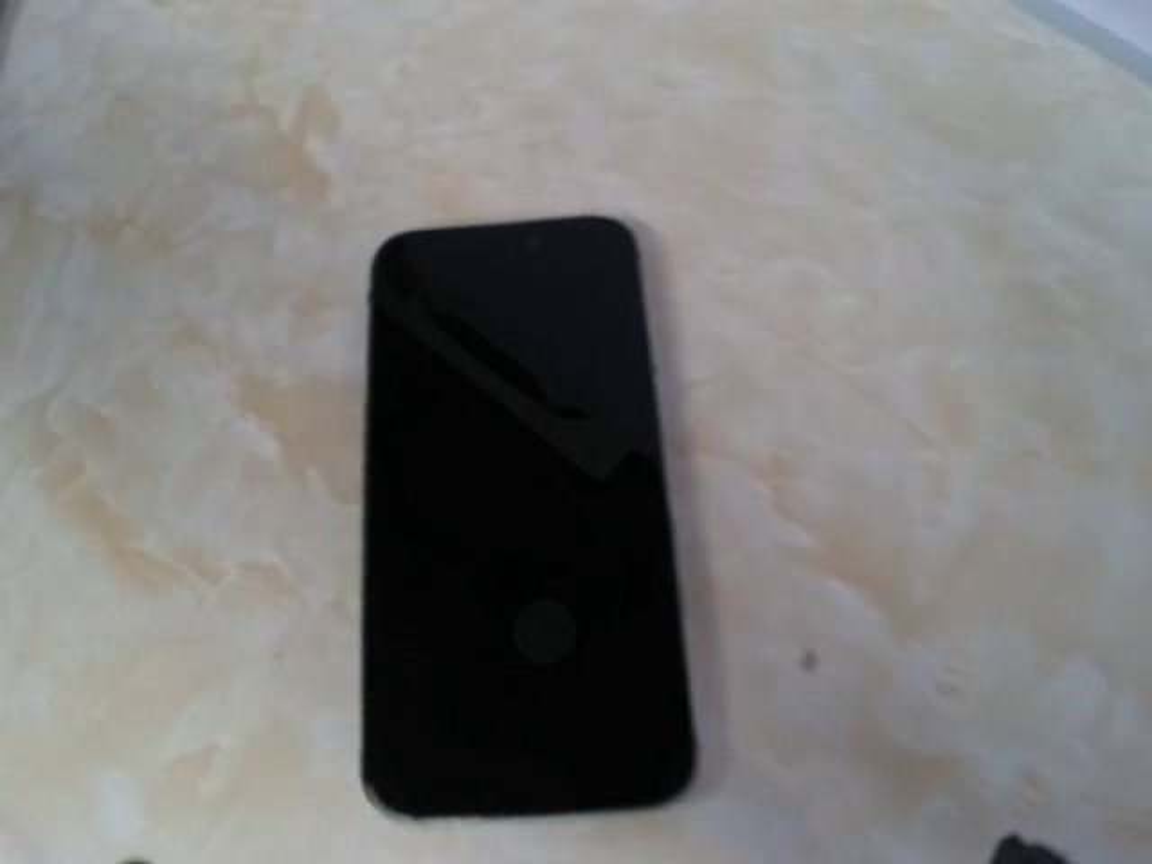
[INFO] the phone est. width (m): 0.068
